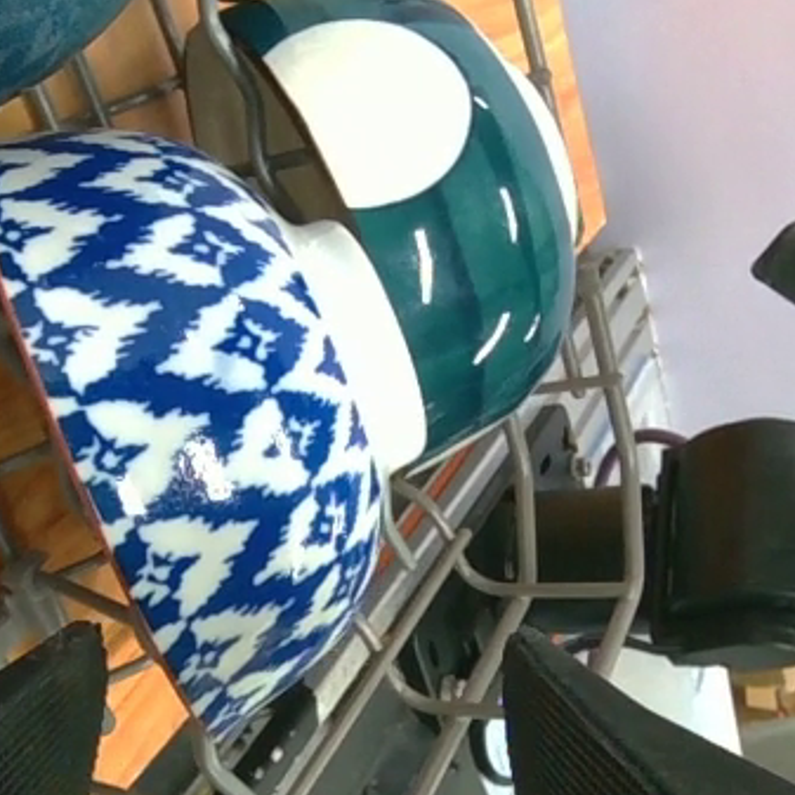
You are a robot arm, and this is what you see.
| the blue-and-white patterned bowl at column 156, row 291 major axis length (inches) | 4 |
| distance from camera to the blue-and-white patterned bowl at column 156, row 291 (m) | 0.14 |
